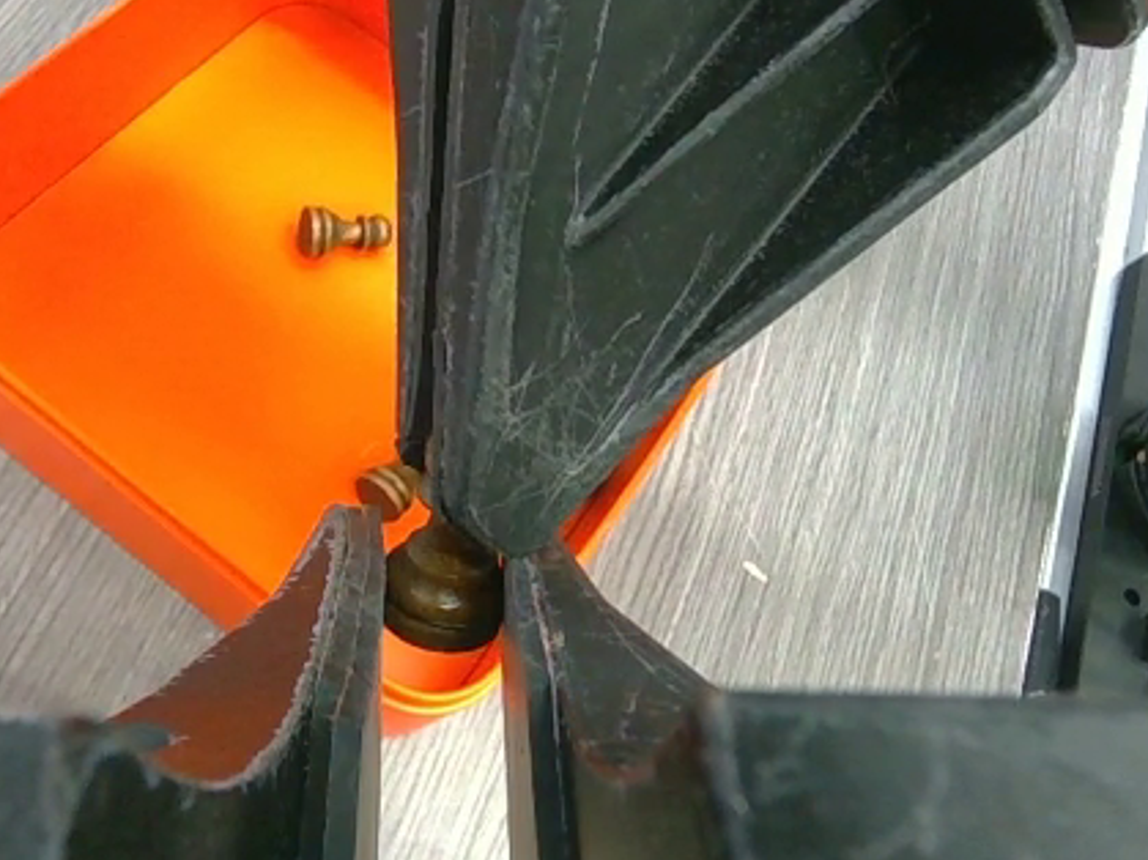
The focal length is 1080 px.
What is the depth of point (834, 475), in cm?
35.1
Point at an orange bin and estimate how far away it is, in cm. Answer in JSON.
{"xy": [86, 269], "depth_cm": 30.9}
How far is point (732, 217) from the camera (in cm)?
11.3
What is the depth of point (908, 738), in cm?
3.4
